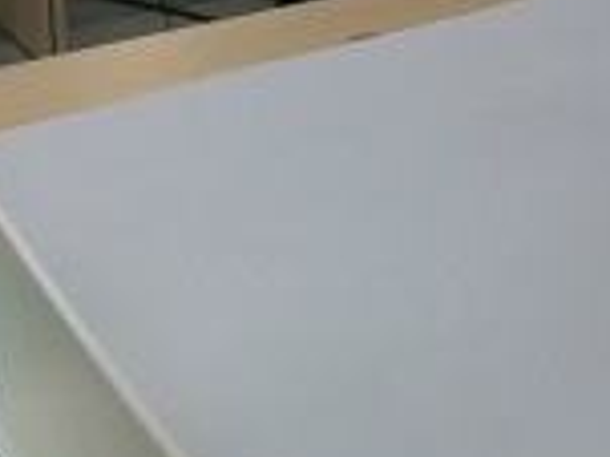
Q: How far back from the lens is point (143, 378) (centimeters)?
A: 29.7 cm
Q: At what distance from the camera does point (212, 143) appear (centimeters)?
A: 41.9 cm
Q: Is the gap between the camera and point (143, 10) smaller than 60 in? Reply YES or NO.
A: NO
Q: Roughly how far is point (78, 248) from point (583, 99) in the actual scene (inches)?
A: 11.9 in
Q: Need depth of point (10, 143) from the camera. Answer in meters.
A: 0.402 m
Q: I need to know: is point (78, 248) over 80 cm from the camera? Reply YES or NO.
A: NO
